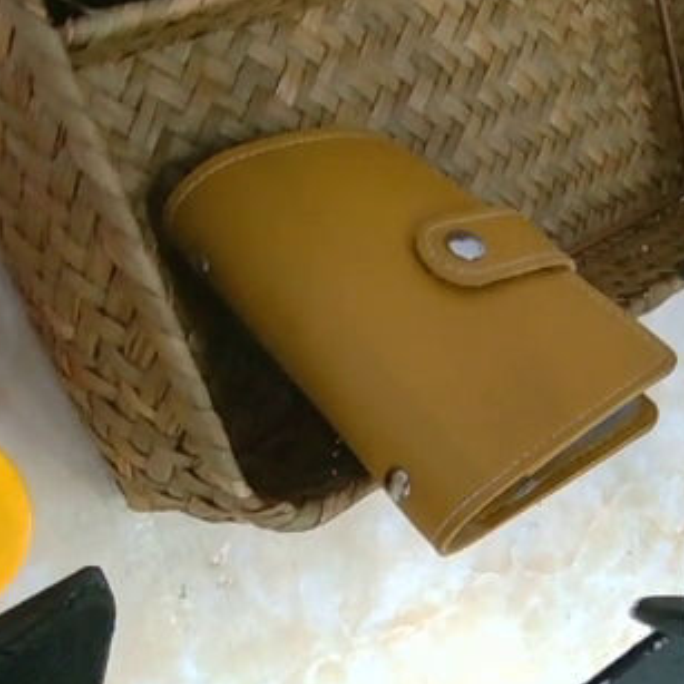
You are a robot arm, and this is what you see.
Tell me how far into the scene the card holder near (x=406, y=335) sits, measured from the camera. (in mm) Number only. 207
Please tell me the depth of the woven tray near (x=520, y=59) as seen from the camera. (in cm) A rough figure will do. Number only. 30
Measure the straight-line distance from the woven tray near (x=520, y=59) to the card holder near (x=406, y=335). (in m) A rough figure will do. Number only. 0.14
